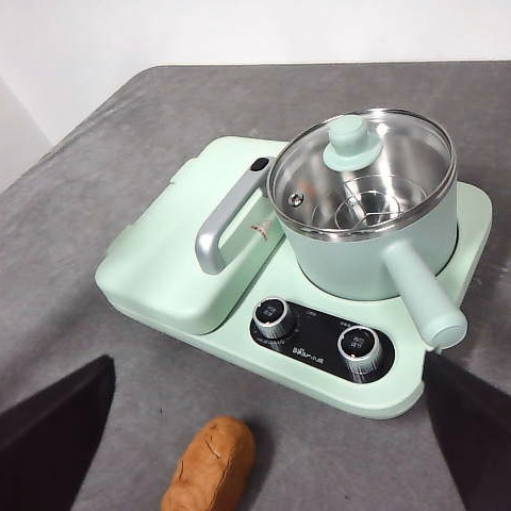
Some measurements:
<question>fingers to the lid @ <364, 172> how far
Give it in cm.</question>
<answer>About 31.7 centimetres straight-line.</answer>
